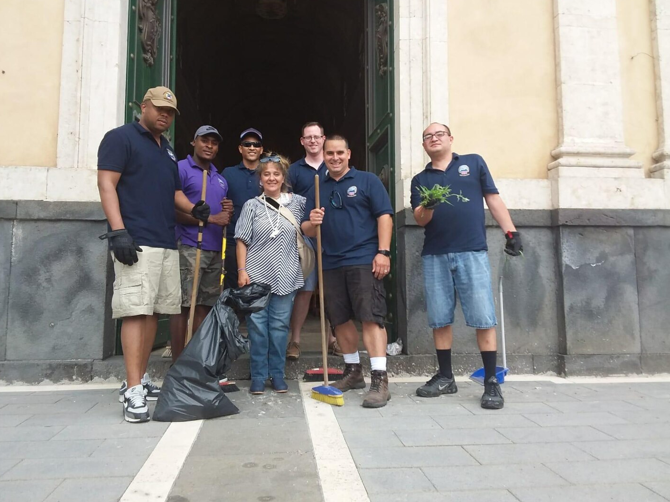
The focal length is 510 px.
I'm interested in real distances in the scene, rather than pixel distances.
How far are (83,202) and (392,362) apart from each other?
3.09 meters

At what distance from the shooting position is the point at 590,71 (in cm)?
519

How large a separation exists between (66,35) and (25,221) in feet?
5.77

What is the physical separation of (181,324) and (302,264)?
1.08m

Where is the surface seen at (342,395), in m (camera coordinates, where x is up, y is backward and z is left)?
(-1.03, -3.67, -0.05)

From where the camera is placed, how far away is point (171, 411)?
3189 millimetres

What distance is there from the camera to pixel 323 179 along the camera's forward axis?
4.11 metres

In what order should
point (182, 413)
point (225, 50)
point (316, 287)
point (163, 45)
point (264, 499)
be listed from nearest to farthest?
1. point (264, 499)
2. point (182, 413)
3. point (316, 287)
4. point (163, 45)
5. point (225, 50)

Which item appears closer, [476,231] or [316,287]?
[476,231]

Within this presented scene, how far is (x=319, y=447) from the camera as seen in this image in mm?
2727

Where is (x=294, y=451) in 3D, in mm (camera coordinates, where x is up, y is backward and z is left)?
(-1042, -2677, 211)

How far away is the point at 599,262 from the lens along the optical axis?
4.90 metres

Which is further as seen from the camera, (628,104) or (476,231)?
(628,104)

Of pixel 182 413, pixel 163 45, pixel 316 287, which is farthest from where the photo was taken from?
pixel 163 45

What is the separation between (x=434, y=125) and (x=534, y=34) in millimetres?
2272

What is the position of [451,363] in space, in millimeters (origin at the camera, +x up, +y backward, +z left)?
(-989, -4498, -1020)

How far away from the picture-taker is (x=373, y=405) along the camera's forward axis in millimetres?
3513

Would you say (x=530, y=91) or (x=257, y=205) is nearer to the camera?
(x=257, y=205)

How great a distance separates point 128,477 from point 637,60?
5913 millimetres

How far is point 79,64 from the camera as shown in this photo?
187 inches

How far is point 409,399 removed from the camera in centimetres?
380

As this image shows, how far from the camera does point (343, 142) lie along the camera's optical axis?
3898 mm

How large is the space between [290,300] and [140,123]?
1.70 metres
